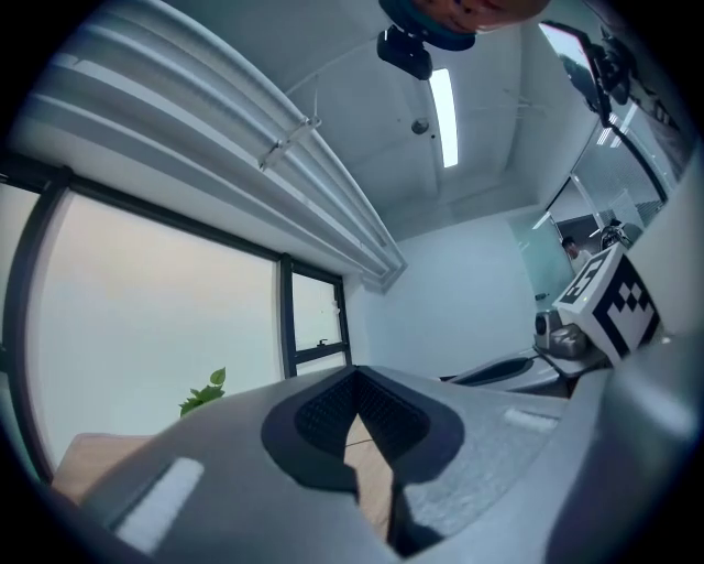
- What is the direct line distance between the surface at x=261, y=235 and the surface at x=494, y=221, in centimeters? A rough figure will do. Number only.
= 319
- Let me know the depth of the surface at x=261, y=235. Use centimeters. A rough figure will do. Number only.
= 106
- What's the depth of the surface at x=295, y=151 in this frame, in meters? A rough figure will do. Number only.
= 0.74
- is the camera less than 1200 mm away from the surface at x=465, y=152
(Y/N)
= N.
